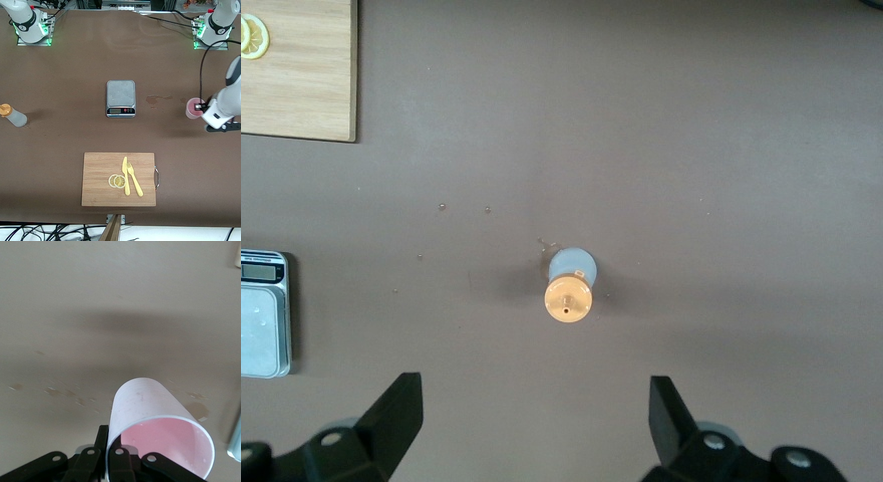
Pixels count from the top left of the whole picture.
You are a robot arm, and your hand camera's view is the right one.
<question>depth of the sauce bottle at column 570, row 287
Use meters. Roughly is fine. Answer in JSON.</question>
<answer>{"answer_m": 0.43}</answer>
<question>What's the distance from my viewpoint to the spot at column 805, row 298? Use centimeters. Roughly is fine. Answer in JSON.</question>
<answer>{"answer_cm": 58}</answer>
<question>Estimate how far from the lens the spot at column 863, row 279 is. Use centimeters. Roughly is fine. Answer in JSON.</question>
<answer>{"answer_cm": 57}</answer>
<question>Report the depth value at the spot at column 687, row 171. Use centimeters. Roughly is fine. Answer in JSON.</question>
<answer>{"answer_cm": 56}</answer>
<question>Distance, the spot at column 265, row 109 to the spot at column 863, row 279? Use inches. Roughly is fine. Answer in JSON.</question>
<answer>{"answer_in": 36}</answer>
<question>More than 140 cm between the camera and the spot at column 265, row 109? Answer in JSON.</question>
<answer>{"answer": false}</answer>
